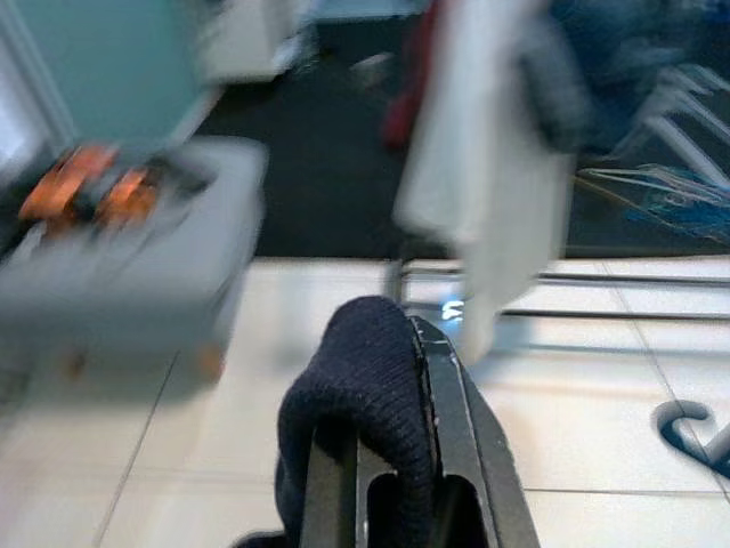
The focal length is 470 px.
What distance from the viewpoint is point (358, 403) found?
0.069m

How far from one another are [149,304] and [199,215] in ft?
0.774

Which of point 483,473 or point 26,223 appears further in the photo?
point 26,223

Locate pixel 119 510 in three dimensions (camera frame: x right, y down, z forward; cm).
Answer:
(-49.4, 47.4, 91.1)

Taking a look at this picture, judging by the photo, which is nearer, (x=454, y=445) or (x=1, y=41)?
(x=454, y=445)

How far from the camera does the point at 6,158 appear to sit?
110.2 centimetres

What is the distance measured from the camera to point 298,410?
0.075m

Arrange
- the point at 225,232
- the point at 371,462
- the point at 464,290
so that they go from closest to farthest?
the point at 371,462 → the point at 464,290 → the point at 225,232

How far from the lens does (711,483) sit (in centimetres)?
90.5

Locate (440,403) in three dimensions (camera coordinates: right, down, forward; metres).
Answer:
(0.012, 0.021, 0.076)

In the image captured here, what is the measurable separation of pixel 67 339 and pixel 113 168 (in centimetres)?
42.1

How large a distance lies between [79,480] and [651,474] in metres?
1.186

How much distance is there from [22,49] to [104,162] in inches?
15.51

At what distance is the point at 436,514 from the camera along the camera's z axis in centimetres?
6.5

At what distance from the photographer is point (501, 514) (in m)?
0.064

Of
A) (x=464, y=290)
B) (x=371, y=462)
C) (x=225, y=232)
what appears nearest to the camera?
(x=371, y=462)

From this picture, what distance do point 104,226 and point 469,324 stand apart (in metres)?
0.757

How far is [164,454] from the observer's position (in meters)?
0.991

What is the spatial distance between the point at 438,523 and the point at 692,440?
3.879 feet

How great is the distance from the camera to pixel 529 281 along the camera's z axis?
2.839 ft

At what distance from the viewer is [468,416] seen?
7.5cm

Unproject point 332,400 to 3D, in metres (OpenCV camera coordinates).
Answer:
(-0.005, 0.019, 0.070)
